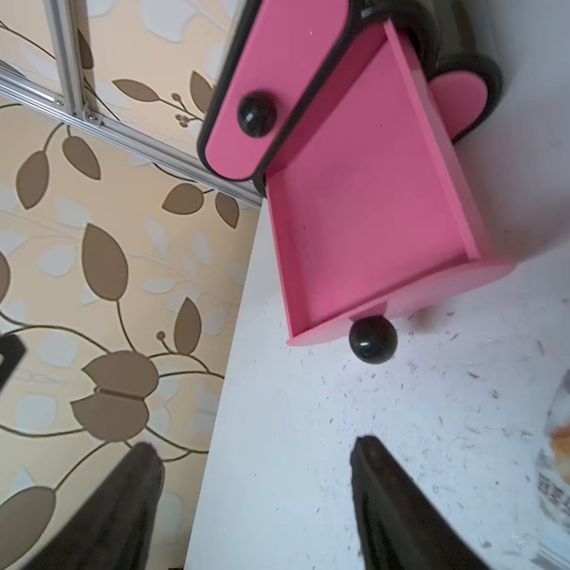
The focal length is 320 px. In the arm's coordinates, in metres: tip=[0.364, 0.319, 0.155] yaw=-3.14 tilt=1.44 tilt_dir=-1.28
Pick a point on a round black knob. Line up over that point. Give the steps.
Round black knob: at (373, 335)
Going straight down, the gripper lands at: (567, 517)
Offset right in the image ≈ -0.025 m
Offset up in the image ≈ 0.090 m
Image right, in the arm's axes = (cos(yaw), sin(yaw)) = (cos(-3.14), sin(-3.14)) = (-1.000, -0.002)
Image up, in the arm's axes = (-sin(yaw), cos(yaw)) = (0.002, -1.000)
Move = offset right × image right + offset up × image up = -0.025 × (-1.000, -0.002) + 0.090 × (0.002, -1.000) = (0.025, -0.090) m
Goal = tip + move = (0.364, 0.319) + (0.025, -0.090) = (0.389, 0.229) m
Length of the move = √(0.025² + (-0.090)²) = 0.093 m
Lined up before the move (within 0.02 m)? 0.093 ≥ 0.02, so no
